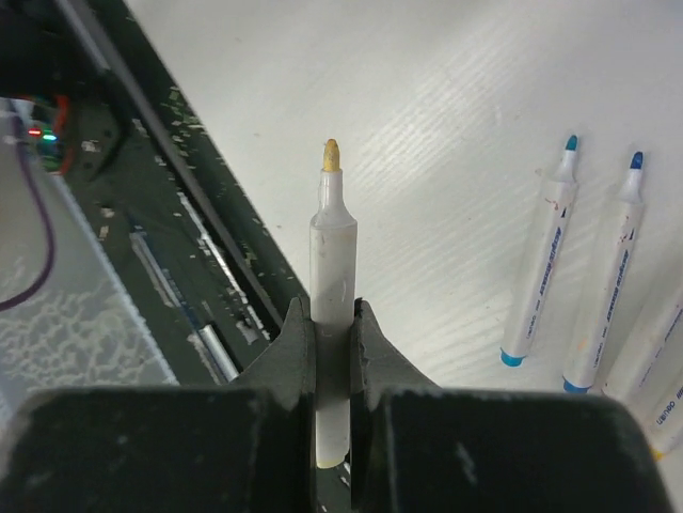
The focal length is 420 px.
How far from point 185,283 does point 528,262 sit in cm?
24.5

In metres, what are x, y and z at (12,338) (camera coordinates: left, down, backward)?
(0.392, 0.096, -0.492)

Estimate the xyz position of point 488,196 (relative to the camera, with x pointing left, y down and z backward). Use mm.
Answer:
(-72, -30, -204)

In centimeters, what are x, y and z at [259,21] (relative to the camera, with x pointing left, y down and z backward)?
(4.9, -14.1, -24.7)

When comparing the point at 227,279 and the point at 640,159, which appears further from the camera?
the point at 227,279

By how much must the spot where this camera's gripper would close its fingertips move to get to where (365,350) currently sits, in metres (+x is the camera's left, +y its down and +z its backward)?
(-0.007, 0.004, 0.053)

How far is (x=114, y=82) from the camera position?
319mm

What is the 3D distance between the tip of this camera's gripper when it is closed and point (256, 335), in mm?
163

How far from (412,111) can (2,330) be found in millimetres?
555

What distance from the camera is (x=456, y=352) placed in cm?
22.8

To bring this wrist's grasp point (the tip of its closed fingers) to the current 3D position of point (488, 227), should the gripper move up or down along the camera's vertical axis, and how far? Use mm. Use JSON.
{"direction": "up", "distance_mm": 32}

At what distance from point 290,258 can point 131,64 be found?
20.2cm

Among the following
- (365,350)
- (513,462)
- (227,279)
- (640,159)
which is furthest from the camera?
(227,279)

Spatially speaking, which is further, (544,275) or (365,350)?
(544,275)

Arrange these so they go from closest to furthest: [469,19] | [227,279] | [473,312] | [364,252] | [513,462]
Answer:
[513,462], [469,19], [473,312], [364,252], [227,279]

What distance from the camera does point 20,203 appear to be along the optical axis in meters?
0.42

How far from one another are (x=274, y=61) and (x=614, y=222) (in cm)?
20.0

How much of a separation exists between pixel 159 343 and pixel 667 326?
342 millimetres

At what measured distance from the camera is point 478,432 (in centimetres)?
3.3

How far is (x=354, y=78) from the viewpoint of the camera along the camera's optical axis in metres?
0.23

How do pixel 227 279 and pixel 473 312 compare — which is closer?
pixel 473 312

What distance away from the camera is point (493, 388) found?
23.1 centimetres

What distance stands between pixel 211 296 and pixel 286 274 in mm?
68

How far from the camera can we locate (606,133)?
0.575 feet

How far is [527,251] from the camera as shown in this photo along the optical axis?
0.20 meters

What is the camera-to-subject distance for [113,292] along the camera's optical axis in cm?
37.0

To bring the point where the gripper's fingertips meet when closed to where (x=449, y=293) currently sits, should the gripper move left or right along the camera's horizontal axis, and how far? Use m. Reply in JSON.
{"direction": "right", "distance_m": 0.060}
